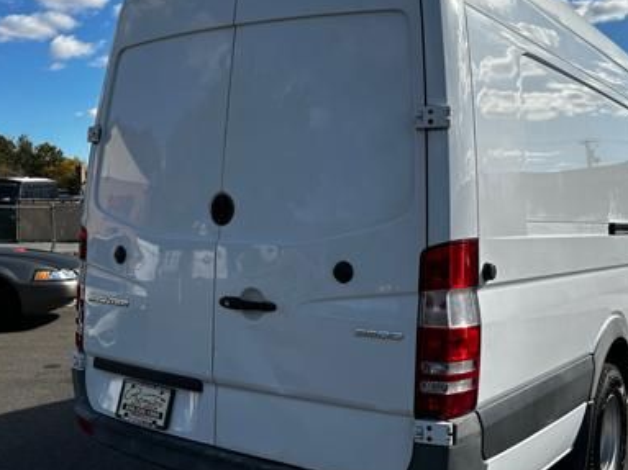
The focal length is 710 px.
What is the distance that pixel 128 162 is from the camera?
3.38m

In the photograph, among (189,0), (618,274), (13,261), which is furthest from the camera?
(13,261)

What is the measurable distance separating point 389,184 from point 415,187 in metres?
0.11

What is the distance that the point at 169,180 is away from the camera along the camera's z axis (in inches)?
124

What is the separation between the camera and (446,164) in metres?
2.43

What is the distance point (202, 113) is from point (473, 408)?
165 cm

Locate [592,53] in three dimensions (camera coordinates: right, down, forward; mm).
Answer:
(1545, -1009, 3850)

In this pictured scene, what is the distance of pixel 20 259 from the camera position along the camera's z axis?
8899 mm

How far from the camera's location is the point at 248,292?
2844 mm

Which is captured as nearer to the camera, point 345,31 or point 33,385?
point 345,31

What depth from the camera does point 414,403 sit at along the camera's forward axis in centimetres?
247

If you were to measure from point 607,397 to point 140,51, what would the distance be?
296 centimetres

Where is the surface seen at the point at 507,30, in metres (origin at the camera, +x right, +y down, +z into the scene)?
(0.80, -0.85, 2.89)

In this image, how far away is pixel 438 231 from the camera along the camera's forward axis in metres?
2.43

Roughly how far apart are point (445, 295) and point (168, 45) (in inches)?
69.5

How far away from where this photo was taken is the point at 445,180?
7.96ft

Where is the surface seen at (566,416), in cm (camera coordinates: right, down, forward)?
(114, 82, 317)

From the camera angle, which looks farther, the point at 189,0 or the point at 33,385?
the point at 33,385

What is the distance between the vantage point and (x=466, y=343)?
2.44 meters

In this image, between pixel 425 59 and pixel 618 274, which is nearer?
pixel 425 59

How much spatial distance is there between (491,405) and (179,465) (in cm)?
134

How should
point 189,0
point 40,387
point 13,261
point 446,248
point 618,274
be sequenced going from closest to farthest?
1. point 446,248
2. point 189,0
3. point 618,274
4. point 40,387
5. point 13,261

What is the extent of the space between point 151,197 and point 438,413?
1607mm
